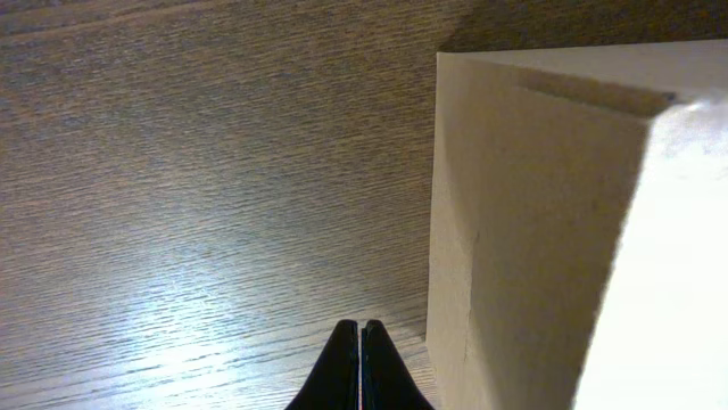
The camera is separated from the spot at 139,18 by 0.12m.
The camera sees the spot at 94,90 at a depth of 0.13m.
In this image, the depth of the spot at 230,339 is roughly 0.18m.
